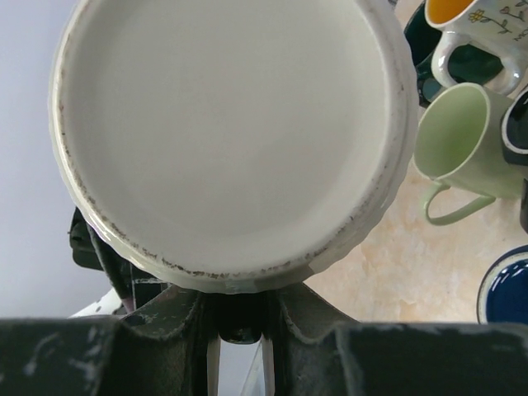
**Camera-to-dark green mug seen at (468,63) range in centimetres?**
36.9 centimeters.

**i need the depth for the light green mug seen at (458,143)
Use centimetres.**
34.9 centimeters.

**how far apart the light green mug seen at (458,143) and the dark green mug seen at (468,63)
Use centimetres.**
9.3 centimeters.

